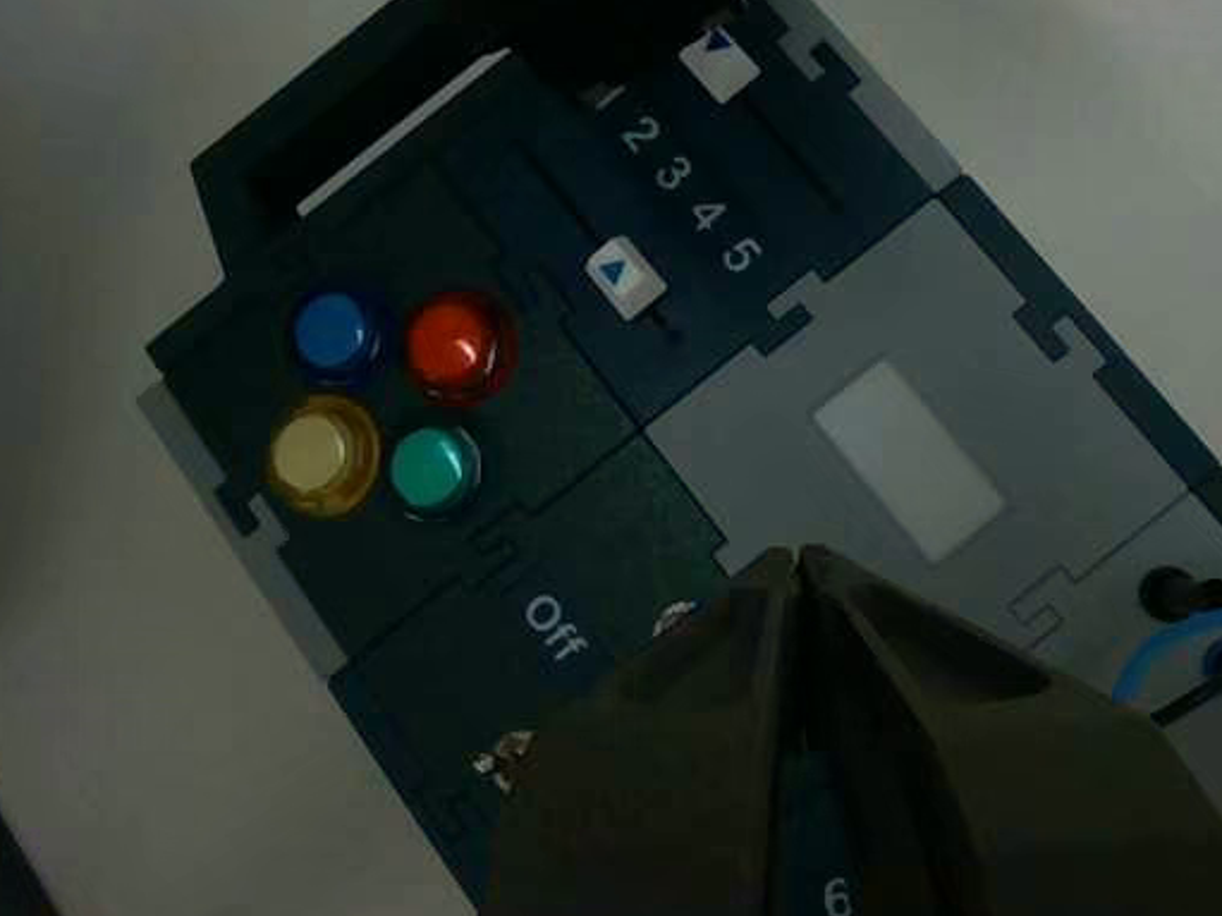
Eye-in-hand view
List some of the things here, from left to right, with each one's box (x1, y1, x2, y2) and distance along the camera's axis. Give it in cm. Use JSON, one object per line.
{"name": "yellow push button", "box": [268, 395, 380, 517], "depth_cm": 27.1}
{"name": "blue push button", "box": [292, 292, 380, 380], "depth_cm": 27.5}
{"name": "green push button", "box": [390, 428, 481, 517], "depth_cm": 26.5}
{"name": "red push button", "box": [407, 292, 517, 404], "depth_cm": 26.9}

